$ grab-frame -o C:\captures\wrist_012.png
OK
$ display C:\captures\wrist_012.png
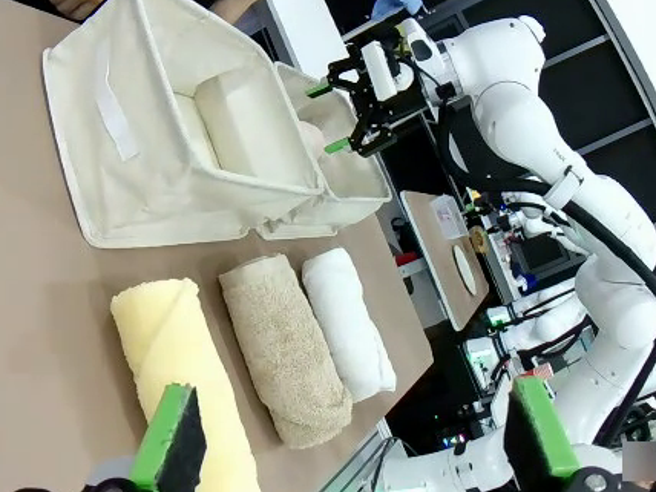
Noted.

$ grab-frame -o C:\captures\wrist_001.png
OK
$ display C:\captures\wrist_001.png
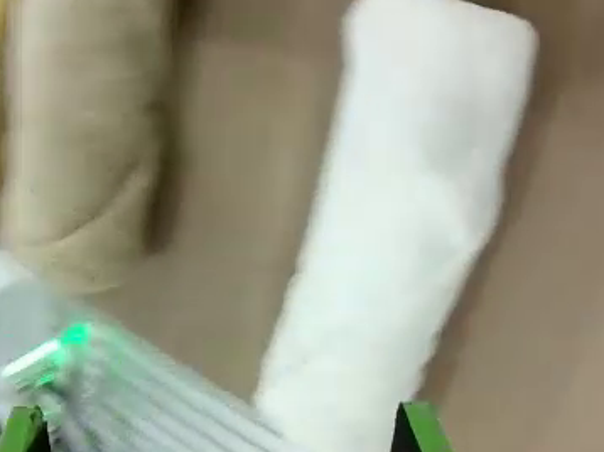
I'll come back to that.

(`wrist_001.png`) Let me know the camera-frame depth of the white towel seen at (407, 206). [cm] Looks like 24 centimetres.
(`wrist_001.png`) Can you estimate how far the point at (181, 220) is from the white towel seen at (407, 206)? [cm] They're about 19 centimetres apart.
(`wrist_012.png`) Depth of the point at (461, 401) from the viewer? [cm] Somewhere near 209 centimetres.
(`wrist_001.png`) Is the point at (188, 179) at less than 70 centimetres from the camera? yes
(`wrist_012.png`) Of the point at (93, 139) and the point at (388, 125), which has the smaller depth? The closer one is the point at (93, 139).
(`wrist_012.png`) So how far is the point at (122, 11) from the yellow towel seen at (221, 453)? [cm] Looks like 39 centimetres.
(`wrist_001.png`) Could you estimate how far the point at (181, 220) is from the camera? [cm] It's roughly 39 centimetres from the lens.
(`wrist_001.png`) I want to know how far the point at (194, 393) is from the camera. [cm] Maybe 63 centimetres.
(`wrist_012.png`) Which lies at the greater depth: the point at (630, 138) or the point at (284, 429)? The point at (630, 138) is the farther one.
